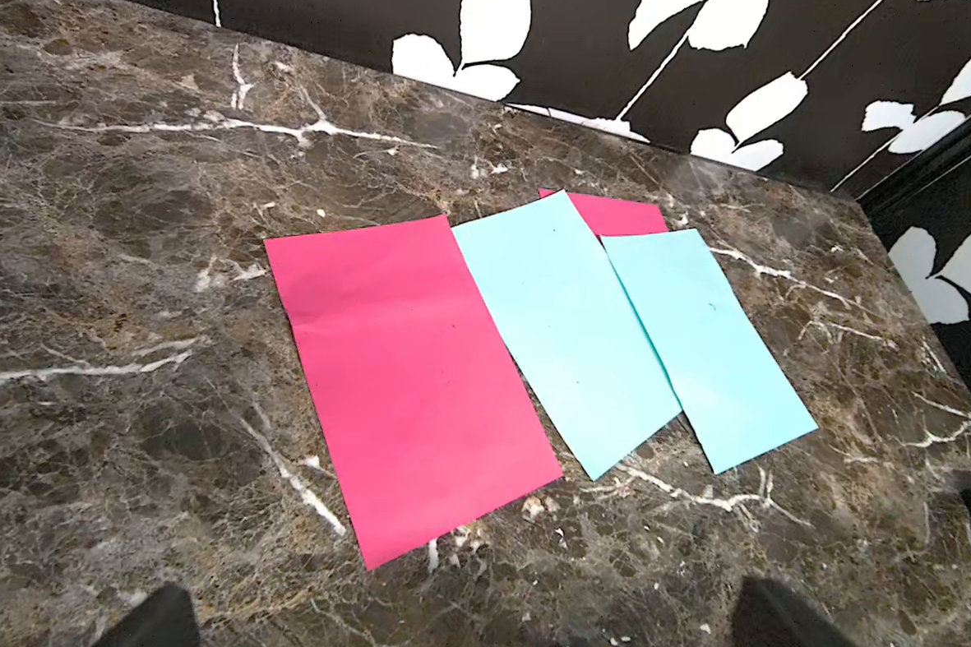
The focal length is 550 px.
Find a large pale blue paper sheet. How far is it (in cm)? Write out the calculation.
Position in the image: (541, 270)
Edges: (511, 210), (632, 450)
Apparent size = √((632 - 511)² + (450 - 210)²) = 269 px
Real size ≈ 21.1 cm
Distance from the camera = focal length · real size / apparent size = 550 · 21.1 / 269 = 43.1 cm
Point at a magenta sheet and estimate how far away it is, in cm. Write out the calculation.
Position in the image: (436, 441)
Edges: (369, 228), (465, 524)
Apparent size = √((465 - 369)² + (524 - 228)²) = 311 px
Real size ≈ 20.8 cm
Distance from the camera = focal length · real size / apparent size = 550 · 20.8 / 311 = 36.8 cm
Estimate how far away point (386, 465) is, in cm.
33.5
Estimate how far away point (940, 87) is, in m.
0.674
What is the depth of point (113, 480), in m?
0.277
